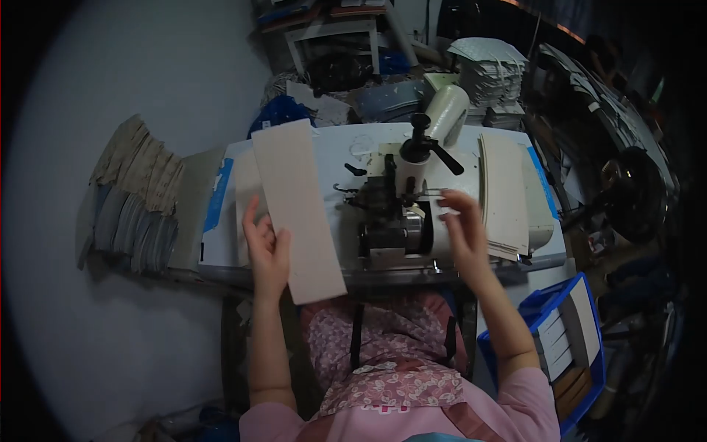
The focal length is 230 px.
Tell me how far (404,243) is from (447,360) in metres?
0.327

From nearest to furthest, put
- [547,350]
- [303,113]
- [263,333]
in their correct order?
[263,333] < [547,350] < [303,113]

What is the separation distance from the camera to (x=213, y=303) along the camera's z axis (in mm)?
899

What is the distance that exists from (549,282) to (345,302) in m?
0.844

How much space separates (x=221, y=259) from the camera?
1.977 feet

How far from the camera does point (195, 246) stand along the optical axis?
611 millimetres

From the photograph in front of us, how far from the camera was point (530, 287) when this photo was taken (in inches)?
25.28

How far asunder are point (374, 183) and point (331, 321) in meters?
0.423

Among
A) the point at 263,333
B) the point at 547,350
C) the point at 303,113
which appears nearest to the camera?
the point at 263,333

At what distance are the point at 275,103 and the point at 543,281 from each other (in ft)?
6.630

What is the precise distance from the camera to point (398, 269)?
51.0 centimetres

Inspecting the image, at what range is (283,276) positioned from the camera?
314mm

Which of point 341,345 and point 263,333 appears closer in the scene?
point 263,333

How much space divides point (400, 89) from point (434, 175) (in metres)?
1.131

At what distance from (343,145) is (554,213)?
0.738 metres

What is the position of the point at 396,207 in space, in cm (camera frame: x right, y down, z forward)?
(9.3, -4.1, 42.9)

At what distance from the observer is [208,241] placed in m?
0.622

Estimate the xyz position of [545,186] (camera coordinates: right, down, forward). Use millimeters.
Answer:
(680, -145, 553)

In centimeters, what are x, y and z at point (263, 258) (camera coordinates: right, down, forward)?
(-11.9, 4.2, 29.9)

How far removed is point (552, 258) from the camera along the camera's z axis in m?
0.469

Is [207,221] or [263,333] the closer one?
[263,333]

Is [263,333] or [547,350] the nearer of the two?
[263,333]

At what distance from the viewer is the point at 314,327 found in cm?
62.7
